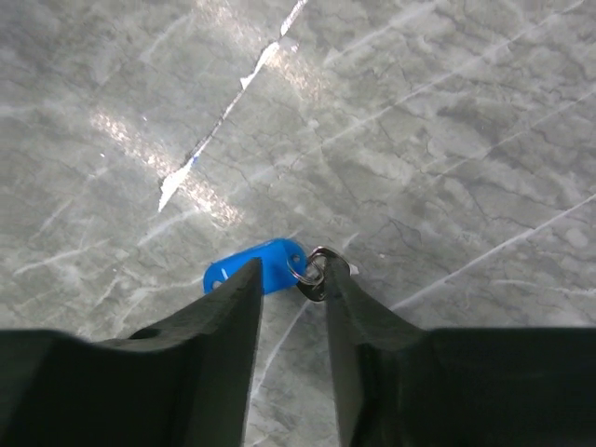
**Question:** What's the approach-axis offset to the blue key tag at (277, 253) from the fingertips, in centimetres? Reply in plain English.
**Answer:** Only counting the approach direction, the blue key tag at (277, 253) is forward of the fingertip plane by 1.0 cm.

